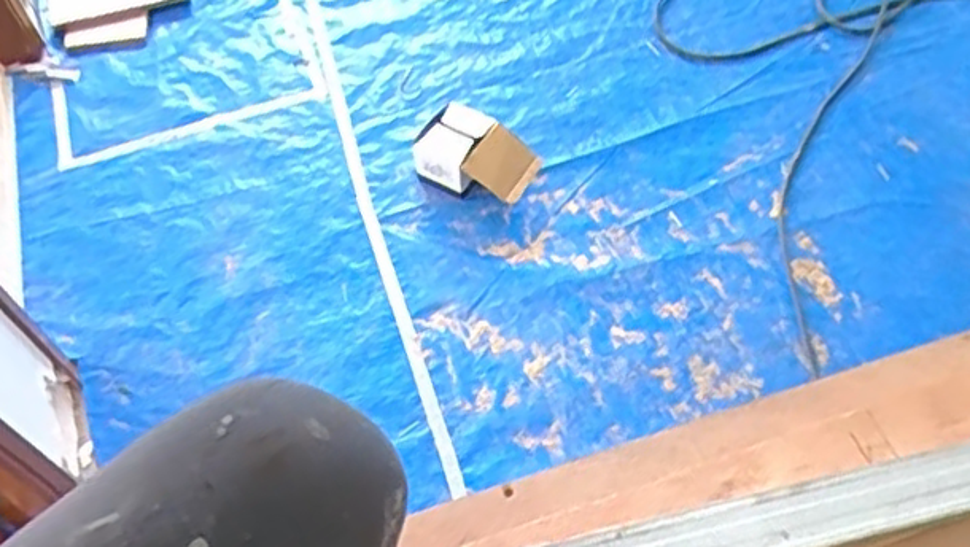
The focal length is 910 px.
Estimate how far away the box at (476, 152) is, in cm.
173.0
